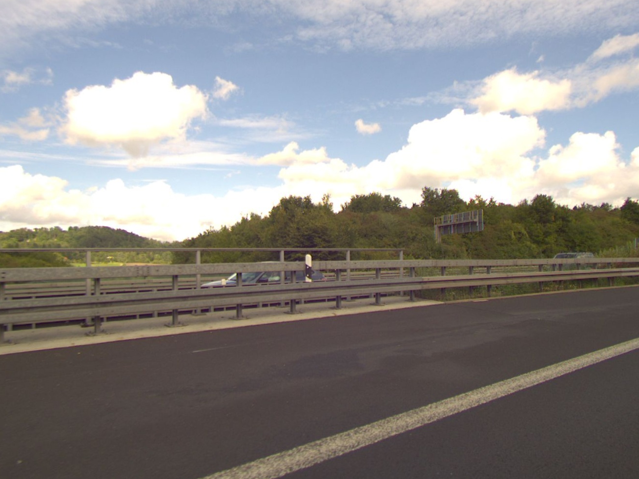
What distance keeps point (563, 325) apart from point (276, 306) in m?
5.77

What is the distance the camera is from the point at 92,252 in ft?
27.7

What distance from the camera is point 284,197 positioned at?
2613 inches

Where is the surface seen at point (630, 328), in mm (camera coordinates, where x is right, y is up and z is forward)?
(5516, -1528, 8893)

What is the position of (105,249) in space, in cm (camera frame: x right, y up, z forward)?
(-387, -18, 856)

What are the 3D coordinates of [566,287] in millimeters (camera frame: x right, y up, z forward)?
(8836, -1635, 17828)

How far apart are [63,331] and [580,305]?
11717 mm

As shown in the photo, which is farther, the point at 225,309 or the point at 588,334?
the point at 225,309

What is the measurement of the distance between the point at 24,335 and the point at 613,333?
9.46m

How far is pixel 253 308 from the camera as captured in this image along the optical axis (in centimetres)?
1045

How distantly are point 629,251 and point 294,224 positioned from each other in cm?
1983

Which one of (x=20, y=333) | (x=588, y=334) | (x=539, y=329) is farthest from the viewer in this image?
(x=539, y=329)

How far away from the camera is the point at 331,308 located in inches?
419

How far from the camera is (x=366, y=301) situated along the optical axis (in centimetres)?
1208

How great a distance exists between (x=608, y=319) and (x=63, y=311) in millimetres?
9974

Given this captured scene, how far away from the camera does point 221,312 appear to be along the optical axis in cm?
977

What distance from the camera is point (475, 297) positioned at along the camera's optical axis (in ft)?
44.4

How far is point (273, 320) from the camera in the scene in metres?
9.12

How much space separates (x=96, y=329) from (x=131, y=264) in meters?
1.21

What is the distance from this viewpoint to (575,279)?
18.4 metres

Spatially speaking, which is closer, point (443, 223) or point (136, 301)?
point (136, 301)

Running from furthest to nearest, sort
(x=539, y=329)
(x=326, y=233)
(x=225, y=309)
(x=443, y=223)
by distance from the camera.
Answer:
(x=443, y=223) → (x=326, y=233) → (x=225, y=309) → (x=539, y=329)

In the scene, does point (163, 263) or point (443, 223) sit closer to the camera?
point (163, 263)
